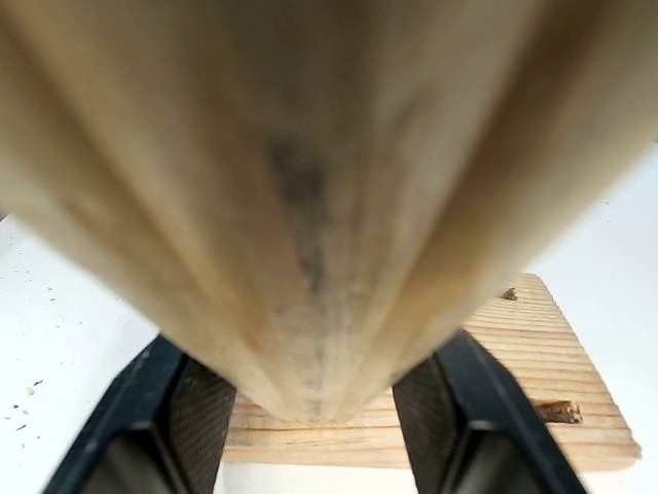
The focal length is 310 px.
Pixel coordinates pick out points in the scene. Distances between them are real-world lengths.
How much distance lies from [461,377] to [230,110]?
0.204 feet

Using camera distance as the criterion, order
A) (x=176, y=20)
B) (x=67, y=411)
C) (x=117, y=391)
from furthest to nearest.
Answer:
(x=67, y=411), (x=117, y=391), (x=176, y=20)

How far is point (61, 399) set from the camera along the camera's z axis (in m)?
0.146

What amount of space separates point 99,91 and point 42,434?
0.546 ft

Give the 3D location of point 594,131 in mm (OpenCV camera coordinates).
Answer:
(39, -19, 44)

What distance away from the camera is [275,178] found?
0.041 m

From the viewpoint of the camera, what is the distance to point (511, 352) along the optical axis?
0.473 ft

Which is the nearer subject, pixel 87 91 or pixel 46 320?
pixel 87 91

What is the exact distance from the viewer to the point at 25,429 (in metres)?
0.134

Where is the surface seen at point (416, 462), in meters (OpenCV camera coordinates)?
(0.022, 0.048, 0.075)

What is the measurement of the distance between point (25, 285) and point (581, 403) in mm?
301

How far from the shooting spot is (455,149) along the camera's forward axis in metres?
0.042

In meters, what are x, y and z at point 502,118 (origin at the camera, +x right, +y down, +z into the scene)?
(0.023, -0.019, 0.041)

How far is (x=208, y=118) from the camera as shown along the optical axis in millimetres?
38

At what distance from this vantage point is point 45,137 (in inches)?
1.61

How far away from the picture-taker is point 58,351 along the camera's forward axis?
162 millimetres

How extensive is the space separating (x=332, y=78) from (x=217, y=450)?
0.273ft

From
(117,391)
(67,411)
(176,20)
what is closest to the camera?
(176,20)

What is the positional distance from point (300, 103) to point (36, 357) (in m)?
0.200

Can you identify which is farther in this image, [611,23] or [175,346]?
[175,346]

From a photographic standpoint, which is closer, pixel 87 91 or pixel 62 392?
pixel 87 91

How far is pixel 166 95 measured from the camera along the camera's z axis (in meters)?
0.037

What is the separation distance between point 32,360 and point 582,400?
0.260 m
